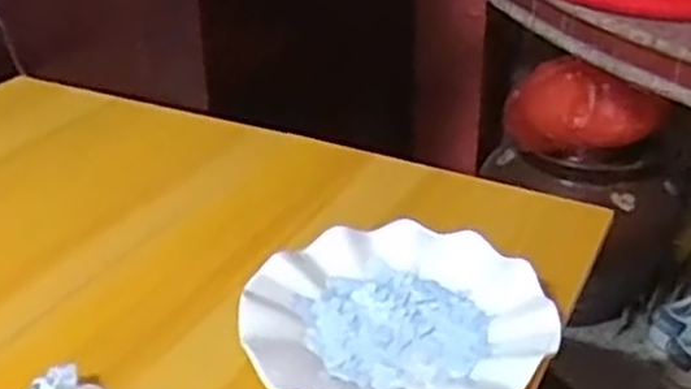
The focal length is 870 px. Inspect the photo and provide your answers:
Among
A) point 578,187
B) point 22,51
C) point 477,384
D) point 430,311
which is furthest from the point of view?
point 578,187

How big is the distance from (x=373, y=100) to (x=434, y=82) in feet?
0.331

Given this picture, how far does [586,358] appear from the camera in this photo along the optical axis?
120.0 centimetres

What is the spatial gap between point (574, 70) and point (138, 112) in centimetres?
58.7

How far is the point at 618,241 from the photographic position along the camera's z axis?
1194 mm

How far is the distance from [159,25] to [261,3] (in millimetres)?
469

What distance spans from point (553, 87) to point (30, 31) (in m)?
0.635

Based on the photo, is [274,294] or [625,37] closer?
[274,294]

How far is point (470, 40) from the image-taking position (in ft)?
4.368

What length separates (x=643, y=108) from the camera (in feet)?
3.602

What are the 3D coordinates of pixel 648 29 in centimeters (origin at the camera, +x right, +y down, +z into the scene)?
(34.4, -18.8, 95.2)

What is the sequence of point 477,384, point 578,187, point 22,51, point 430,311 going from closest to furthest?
point 477,384, point 430,311, point 22,51, point 578,187

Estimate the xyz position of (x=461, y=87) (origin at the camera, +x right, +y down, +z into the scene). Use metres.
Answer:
(0.185, -0.169, 1.369)

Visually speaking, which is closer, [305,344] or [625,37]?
[305,344]

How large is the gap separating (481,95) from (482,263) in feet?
2.663

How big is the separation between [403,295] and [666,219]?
0.794 meters

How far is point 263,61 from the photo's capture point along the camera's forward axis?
1353 millimetres

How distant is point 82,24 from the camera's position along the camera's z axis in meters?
0.878

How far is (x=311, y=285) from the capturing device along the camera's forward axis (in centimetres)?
57.7

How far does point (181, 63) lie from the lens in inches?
33.84

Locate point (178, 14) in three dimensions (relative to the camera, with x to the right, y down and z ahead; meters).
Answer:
(-0.147, -0.163, 0.823)

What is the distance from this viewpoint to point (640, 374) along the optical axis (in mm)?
1192
